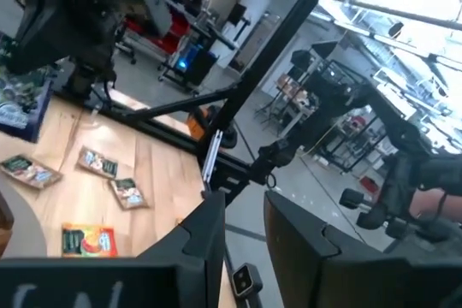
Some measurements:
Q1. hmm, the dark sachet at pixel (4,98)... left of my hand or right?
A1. Left

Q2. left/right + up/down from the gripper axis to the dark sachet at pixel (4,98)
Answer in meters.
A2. 0.180 m to the left and 0.025 m up

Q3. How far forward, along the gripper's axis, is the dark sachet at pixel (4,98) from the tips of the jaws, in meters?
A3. 0.121 m

